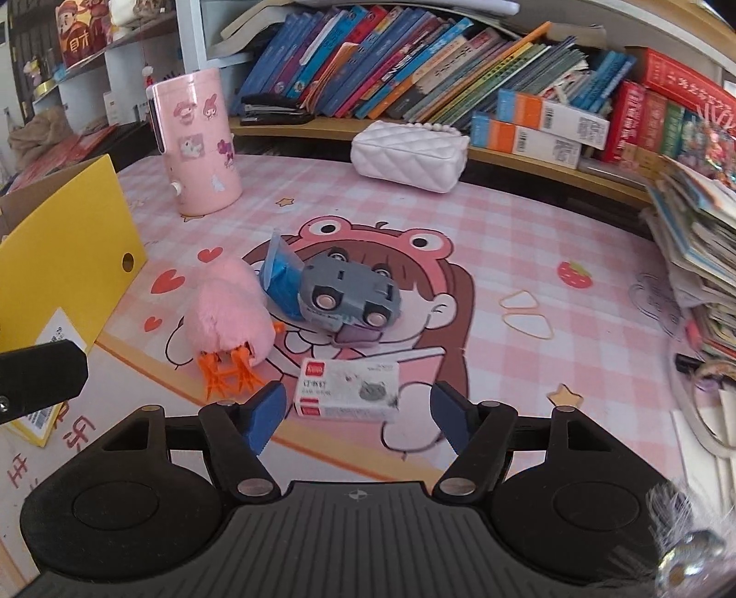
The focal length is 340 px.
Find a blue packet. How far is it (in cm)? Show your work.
Location: (281, 272)
Edges: (280, 309), (281, 237)
Size in the image = sqrt((281 - 280)^2 + (309 - 237)^2) = 72 px
Actual size: about 4.7 cm
Distance from the camera = focal length * actual size / size in the image = 340 * 4.7 / 72 = 22.2 cm
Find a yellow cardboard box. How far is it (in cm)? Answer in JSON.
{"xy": [69, 258], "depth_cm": 18.7}
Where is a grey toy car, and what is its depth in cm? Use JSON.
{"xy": [347, 295], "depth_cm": 18.3}
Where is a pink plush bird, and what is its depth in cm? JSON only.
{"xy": [228, 313], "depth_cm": 15.8}
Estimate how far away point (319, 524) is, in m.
0.05
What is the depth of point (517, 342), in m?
0.21
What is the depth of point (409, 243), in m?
0.29
